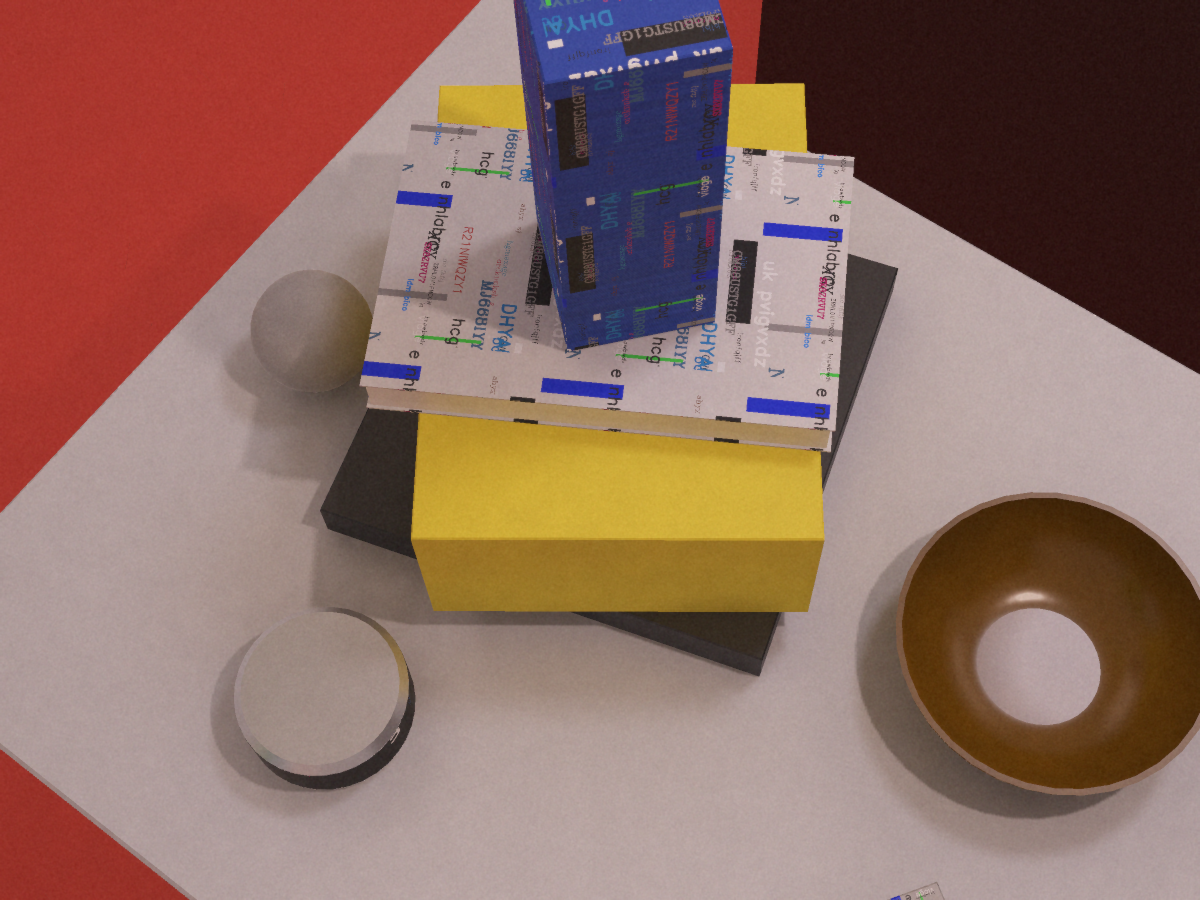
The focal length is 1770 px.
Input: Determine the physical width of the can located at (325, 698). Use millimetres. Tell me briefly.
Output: A grasp on the can located at (325, 698) requires a jaw opening of about 83 millimeters.
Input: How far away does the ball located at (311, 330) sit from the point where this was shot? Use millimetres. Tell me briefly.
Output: In this image, the depth of the ball located at (311, 330) is roughly 907 millimeters.
